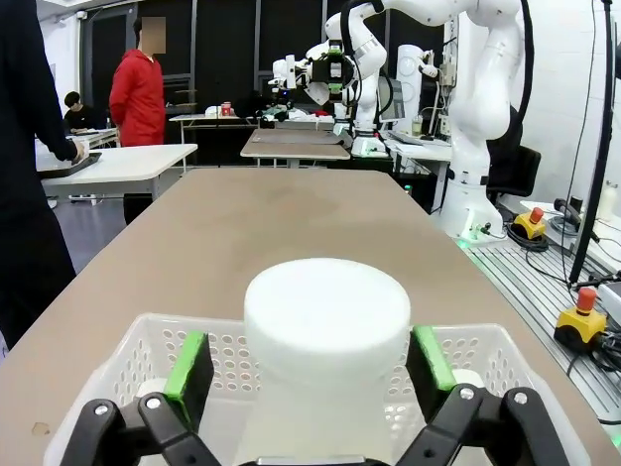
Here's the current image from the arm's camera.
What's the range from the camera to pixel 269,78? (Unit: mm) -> I'd estimate 4365 mm.
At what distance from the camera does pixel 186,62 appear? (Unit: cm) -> Roughly 403.4 cm from the viewpoint.
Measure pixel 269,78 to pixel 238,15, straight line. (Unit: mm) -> Roughly 955 mm.
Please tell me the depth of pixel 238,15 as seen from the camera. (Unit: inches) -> Roughly 153.9 in from the viewpoint.
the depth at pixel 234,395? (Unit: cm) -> Around 26.4 cm.
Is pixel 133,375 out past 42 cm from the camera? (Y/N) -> N
